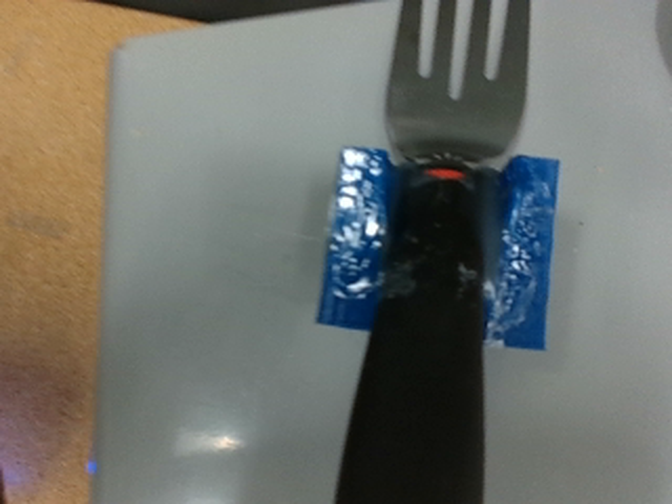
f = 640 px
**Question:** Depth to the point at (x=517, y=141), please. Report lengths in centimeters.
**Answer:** around 19.3 cm

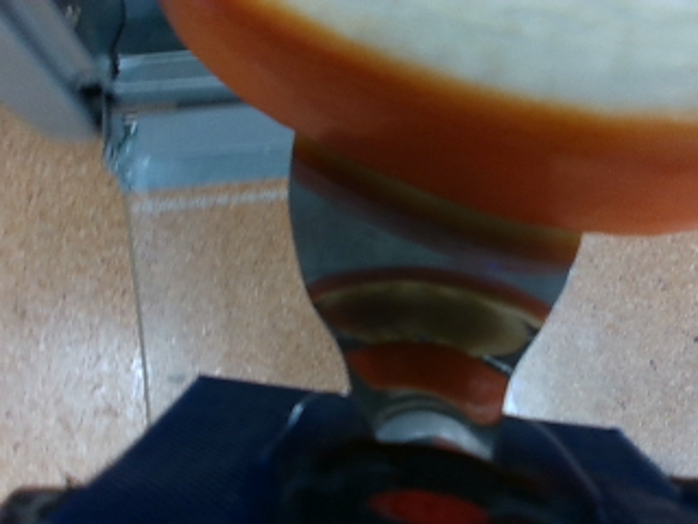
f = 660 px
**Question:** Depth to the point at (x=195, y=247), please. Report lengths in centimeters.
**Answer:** around 27.3 cm

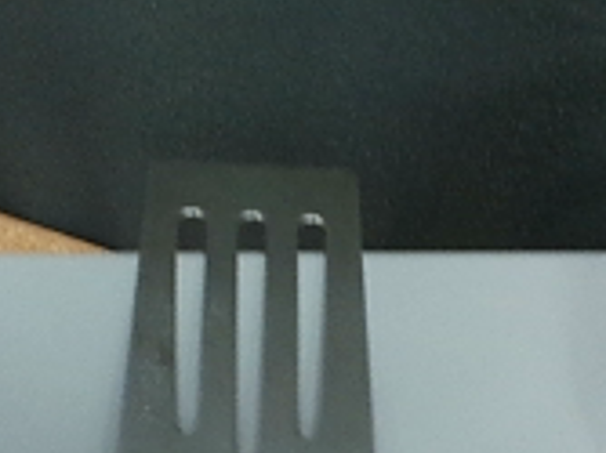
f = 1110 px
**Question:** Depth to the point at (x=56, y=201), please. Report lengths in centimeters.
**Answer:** around 48.9 cm

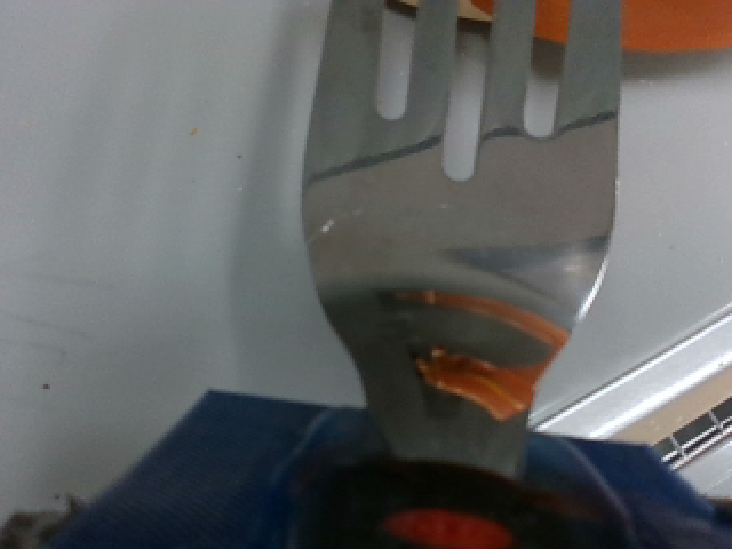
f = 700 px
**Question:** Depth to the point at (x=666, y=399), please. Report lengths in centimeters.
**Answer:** around 14.6 cm

